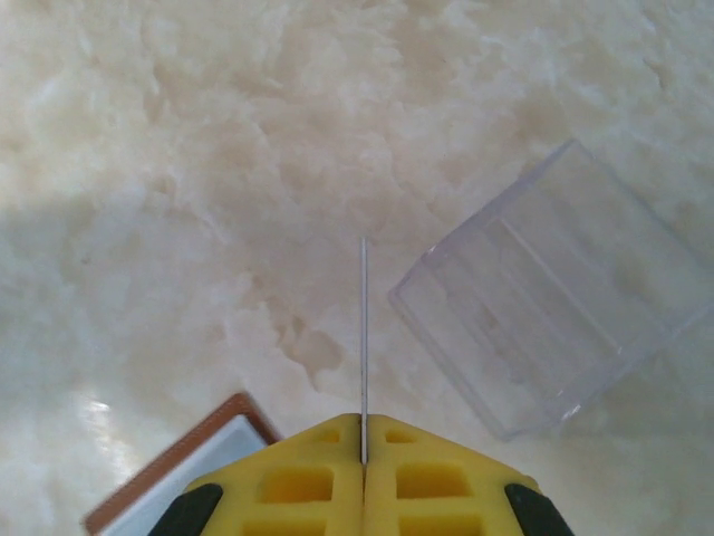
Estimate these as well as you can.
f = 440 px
(1) What distance separates the spot at pixel (547,295) from the camera?
Solution: approximately 26.5 centimeters
(2) What distance separates the spot at pixel (99,462) from the camera?
Solution: approximately 24.3 centimeters
(3) What distance separates the spot at pixel (397,132) from the camera?
Solution: approximately 30.0 centimeters
(4) What distance separates the spot at pixel (638,92) from the camera?
Solution: approximately 30.5 centimeters
